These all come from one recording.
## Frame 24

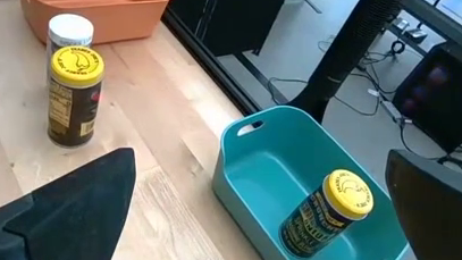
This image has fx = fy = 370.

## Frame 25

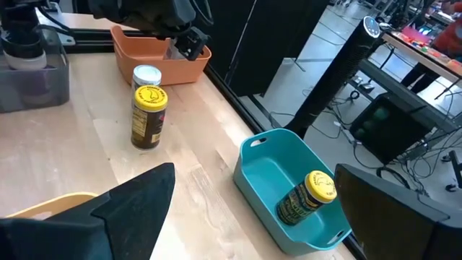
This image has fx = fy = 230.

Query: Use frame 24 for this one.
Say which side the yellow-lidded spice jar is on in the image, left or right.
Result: right
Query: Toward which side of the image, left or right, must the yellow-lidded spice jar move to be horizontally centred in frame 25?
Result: right
